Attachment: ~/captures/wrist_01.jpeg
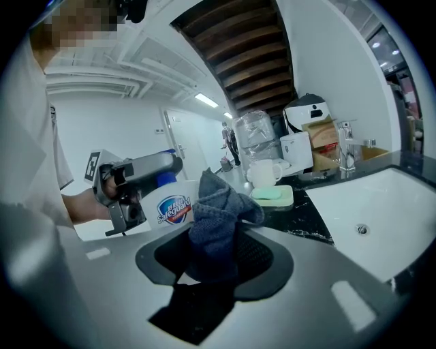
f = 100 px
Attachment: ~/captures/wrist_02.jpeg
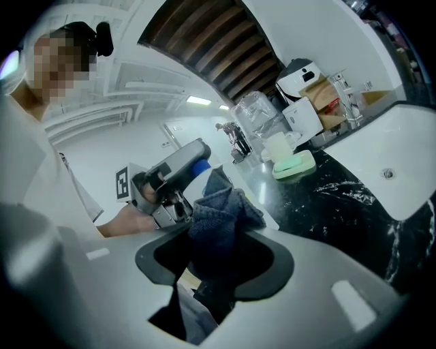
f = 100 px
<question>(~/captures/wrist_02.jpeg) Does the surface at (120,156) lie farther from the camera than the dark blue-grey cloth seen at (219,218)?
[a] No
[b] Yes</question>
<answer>[b]</answer>
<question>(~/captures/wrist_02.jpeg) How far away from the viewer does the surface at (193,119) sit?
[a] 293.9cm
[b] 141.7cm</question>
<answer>[a]</answer>
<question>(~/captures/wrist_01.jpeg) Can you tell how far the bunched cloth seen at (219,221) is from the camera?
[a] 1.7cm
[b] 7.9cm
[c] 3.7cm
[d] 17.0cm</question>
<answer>[b]</answer>
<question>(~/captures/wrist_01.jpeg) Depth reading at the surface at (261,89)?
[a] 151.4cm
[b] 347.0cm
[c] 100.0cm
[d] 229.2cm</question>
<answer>[a]</answer>
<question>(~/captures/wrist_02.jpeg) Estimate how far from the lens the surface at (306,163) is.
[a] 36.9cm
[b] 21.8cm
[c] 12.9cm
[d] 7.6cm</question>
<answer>[b]</answer>
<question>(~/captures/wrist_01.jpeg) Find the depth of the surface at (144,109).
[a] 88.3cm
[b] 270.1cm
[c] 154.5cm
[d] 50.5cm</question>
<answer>[c]</answer>
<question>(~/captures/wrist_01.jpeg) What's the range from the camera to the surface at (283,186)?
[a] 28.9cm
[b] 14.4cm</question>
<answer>[a]</answer>
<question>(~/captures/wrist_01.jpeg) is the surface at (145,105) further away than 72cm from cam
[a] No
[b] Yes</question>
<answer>[b]</answer>
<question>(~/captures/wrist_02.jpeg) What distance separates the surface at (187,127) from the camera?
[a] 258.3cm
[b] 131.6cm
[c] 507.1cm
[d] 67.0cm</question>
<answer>[a]</answer>
